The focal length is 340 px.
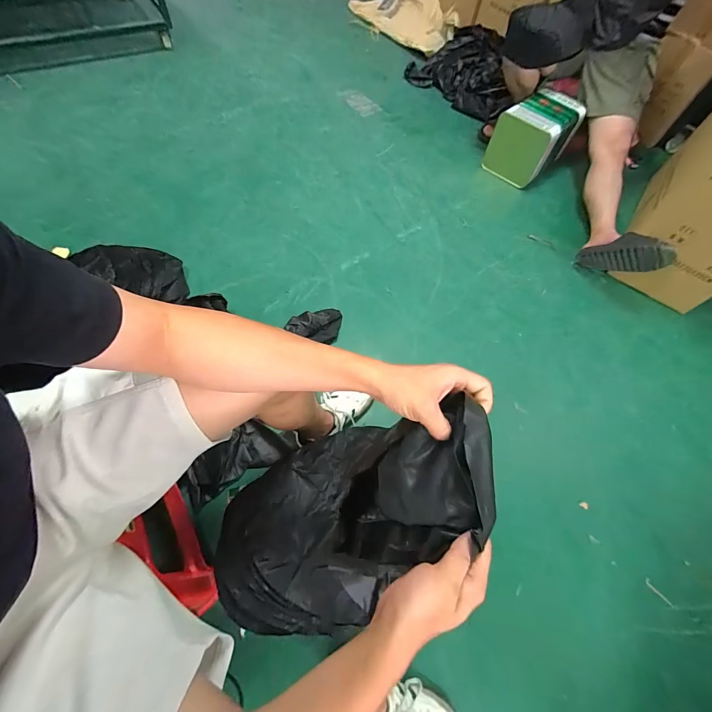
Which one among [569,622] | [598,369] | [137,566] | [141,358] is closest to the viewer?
[141,358]

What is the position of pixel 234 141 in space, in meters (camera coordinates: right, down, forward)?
(-0.522, -0.922, 1.452)

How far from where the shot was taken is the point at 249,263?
3.851ft

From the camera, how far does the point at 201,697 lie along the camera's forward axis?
34.6 cm

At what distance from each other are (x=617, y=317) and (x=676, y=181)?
50.5cm

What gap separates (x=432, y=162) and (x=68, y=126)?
5.117ft

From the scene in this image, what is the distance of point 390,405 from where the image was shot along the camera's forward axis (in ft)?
1.217

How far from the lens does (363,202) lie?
1.354m

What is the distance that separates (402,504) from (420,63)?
2.253 meters

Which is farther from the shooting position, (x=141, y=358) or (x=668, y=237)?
(x=668, y=237)

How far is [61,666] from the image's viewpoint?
328 mm

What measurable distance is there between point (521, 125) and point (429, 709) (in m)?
1.818

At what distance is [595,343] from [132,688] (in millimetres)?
1347

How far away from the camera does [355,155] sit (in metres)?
1.497

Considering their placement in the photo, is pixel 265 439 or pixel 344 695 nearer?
pixel 344 695

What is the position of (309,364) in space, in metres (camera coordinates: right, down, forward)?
(-0.053, 0.010, 0.383)

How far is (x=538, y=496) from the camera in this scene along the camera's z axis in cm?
91.6

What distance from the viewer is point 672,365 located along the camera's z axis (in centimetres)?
109.7

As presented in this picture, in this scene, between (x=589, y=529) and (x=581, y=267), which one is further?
(x=581, y=267)

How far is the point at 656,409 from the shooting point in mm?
1023

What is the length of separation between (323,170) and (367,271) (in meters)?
0.548

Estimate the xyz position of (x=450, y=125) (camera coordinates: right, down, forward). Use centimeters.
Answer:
(47.5, -116.0, 169.4)

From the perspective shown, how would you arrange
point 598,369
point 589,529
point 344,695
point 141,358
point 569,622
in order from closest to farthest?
point 344,695, point 141,358, point 569,622, point 589,529, point 598,369
